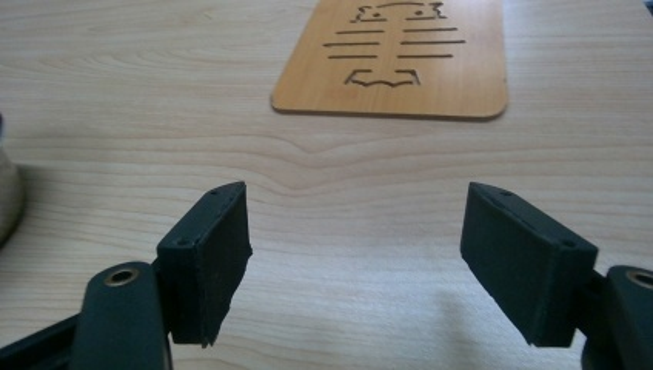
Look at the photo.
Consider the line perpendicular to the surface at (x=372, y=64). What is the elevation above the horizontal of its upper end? 89 degrees
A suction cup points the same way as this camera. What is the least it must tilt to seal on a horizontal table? 37 degrees
